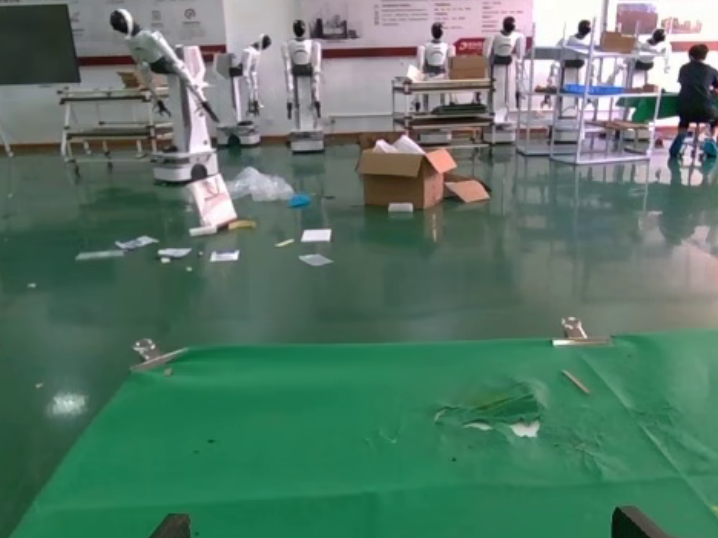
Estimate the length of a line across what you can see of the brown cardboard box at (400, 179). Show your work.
True size ≈ 59.7 cm
Endpoints: (362, 179), (442, 179)
Size in pixels = 442 - 362 = 80 px
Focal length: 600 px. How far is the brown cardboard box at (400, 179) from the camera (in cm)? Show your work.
Depth = focal length × true size / size in pixels = 600 × 59.7 / 80 = 447.8 cm
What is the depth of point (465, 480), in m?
0.561
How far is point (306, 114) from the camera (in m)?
6.381
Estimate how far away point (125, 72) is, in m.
6.059
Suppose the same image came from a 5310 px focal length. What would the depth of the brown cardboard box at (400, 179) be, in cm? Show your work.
Depth = focal length × true size / size in pixels = 5310 × 59.7 / 80 = 3962.6 cm
